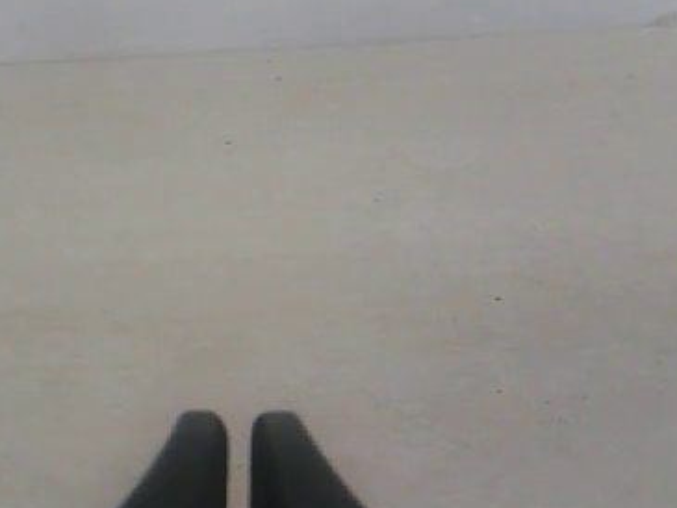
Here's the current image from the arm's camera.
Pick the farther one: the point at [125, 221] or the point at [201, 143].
point at [201, 143]

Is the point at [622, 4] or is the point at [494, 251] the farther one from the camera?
point at [622, 4]

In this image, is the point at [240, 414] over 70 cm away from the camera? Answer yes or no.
no

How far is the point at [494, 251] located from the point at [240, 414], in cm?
17.1

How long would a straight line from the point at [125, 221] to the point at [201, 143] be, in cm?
9.4

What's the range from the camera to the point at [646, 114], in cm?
60.2

